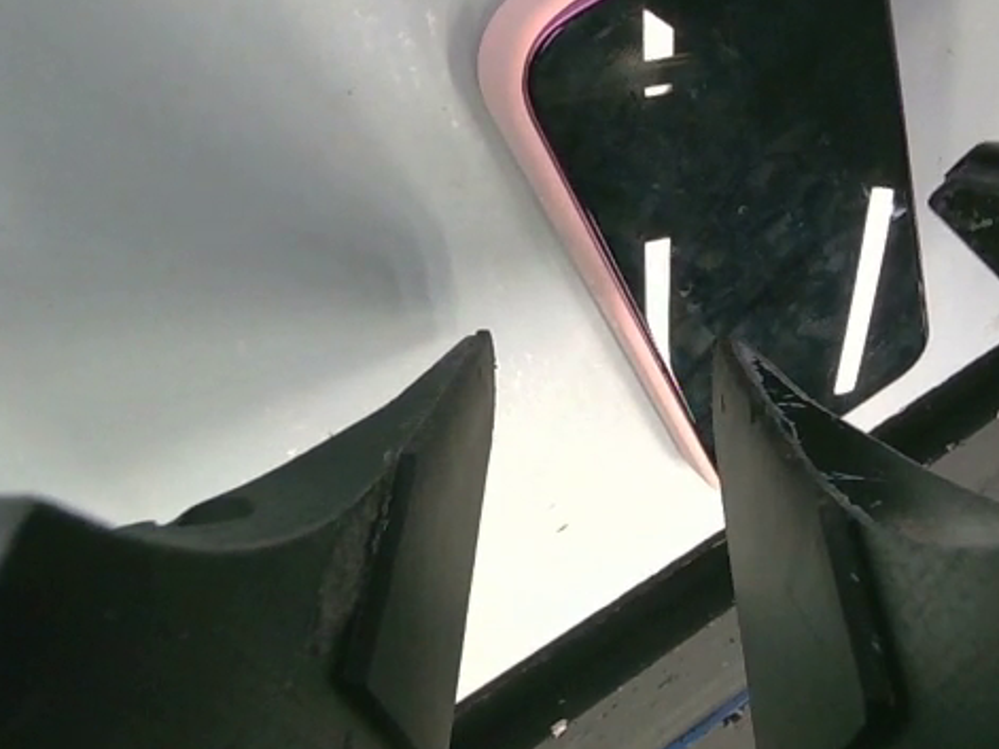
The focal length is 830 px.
Q1. Distance the end effector must still advance to draw even with the pink phone case at (507, 60)?
A1. 1.0 inches

Q2. Does reaching the pink phone case at (507, 60) mean moving the hand left or right?
A2. left

